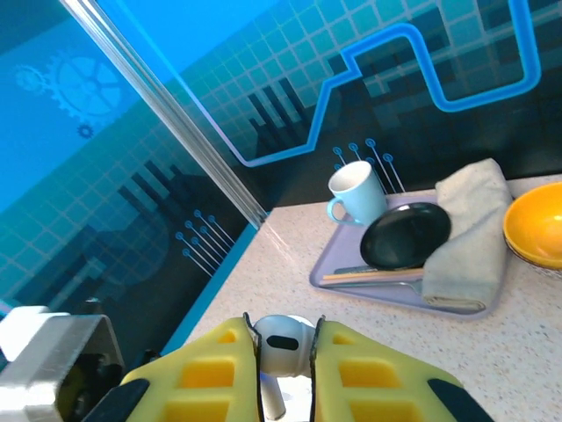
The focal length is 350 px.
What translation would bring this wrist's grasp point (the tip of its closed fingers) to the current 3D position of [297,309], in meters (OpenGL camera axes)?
(0.025, -0.133, -0.513)

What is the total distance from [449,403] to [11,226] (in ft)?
2.416

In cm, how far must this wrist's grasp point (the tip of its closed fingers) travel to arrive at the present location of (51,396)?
8.3

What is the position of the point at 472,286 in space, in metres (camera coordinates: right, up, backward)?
(0.233, -0.087, -0.417)

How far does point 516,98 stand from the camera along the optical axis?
0.465 m

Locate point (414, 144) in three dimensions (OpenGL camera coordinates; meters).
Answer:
(0.228, 0.121, -0.592)

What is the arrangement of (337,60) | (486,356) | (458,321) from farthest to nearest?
(337,60), (458,321), (486,356)

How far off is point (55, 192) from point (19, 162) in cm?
7.5

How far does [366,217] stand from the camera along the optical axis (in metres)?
0.632

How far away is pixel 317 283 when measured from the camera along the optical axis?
618mm

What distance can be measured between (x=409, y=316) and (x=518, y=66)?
357 mm

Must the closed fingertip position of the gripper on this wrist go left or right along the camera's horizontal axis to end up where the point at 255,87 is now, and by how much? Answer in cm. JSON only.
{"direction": "left", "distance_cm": 5.2}

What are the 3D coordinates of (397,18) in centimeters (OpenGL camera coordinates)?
(15.6, 26.7, -46.2)

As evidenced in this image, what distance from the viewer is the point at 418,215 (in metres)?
0.574

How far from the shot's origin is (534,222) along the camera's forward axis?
0.408 m

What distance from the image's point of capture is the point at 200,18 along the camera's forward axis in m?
0.610

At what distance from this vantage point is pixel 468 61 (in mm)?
460

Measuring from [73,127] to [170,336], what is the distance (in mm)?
491

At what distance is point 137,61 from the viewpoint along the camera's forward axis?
29.49 inches

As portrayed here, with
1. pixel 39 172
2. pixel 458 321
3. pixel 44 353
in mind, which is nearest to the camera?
pixel 44 353

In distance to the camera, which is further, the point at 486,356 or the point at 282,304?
the point at 282,304

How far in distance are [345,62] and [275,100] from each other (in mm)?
169

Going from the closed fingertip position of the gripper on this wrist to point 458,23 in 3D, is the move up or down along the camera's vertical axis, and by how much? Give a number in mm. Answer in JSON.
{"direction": "up", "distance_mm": 278}

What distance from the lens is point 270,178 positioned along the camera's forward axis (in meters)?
0.850

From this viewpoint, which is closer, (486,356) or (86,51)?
(486,356)

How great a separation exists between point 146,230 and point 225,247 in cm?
21.8
